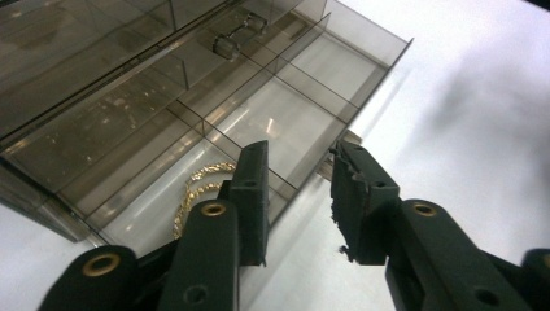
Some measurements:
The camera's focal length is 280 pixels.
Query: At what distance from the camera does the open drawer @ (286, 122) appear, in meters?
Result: I'd estimate 0.185 meters.
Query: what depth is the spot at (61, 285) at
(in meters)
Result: It's roughly 0.051 meters from the lens.
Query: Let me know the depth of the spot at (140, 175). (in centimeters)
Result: I'd say 15.2 centimeters.
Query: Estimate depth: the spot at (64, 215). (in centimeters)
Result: Estimated at 11.1 centimeters.
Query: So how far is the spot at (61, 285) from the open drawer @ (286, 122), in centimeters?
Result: About 14.9 centimeters apart.
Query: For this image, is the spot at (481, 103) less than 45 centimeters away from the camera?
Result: Yes
